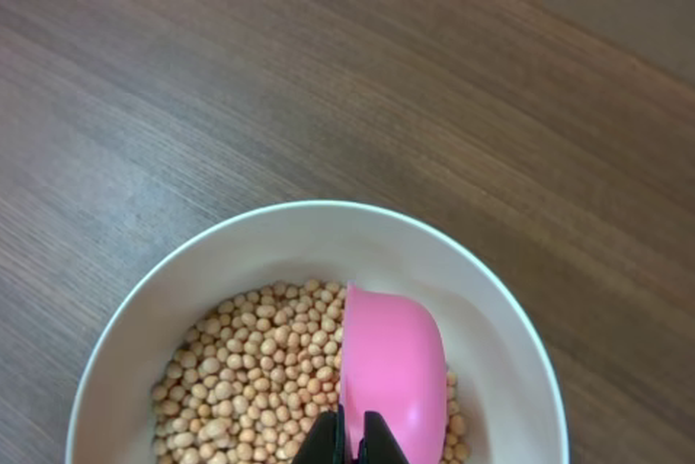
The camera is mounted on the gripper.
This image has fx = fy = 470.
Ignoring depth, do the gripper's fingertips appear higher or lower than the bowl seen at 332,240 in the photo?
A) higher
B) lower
B
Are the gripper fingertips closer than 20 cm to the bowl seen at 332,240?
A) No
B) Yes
B
